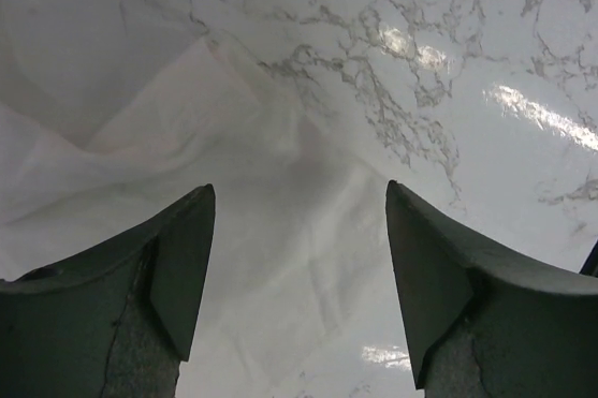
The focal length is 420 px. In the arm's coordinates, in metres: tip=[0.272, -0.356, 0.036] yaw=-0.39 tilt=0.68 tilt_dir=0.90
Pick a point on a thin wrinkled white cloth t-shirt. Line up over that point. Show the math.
Thin wrinkled white cloth t-shirt: pixel (301, 255)
Spot straight below the gripper: (286, 175)
Error right in the image ≈ 0.007 m
Error up in the image ≈ -0.038 m
Image right, in the arm's axes = (cos(yaw), sin(yaw)) = (cos(-0.39), sin(-0.39)) = (0.925, -0.380)
Image up, in the arm's axes = (-sin(yaw), cos(yaw)) = (0.380, 0.925)
Move = error right · image right + error up · image up = 0.007 · (0.925, -0.380) + (-0.038) · (0.380, 0.925) = (-0.008, -0.038) m
Goal = tip + move = (0.272, -0.356) + (-0.008, -0.038) = (0.264, -0.394) m
Length of the move = √((-0.008)² + (-0.038)²) = 0.039 m
Lined up already (within 0.02 m)? 0.039 ≥ 0.02, so no
